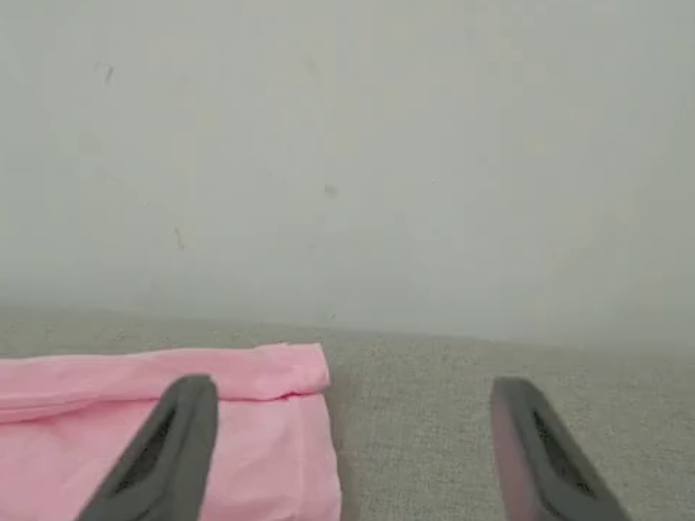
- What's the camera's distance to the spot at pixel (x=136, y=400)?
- Its depth is about 346 mm.
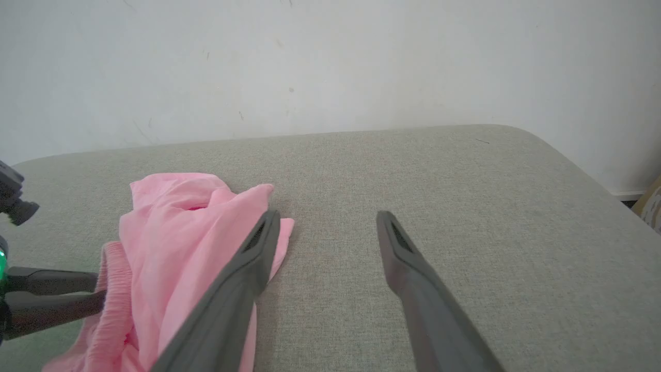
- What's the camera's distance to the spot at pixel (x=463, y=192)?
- Its depth is about 291 mm.
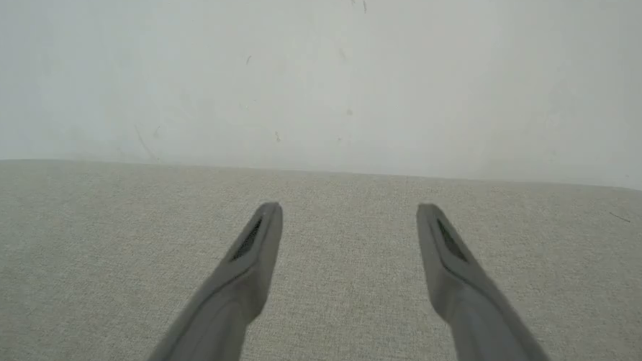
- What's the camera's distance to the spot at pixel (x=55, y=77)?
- Its depth is about 649 mm.
